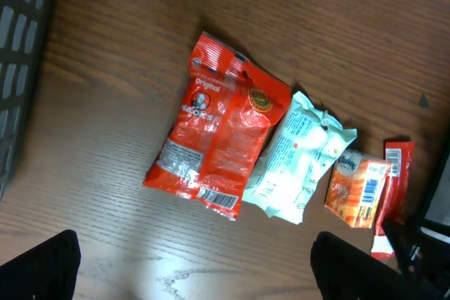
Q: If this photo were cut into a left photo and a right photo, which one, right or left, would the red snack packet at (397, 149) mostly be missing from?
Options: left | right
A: left
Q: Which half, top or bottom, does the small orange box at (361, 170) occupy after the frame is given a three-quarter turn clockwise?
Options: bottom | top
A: top
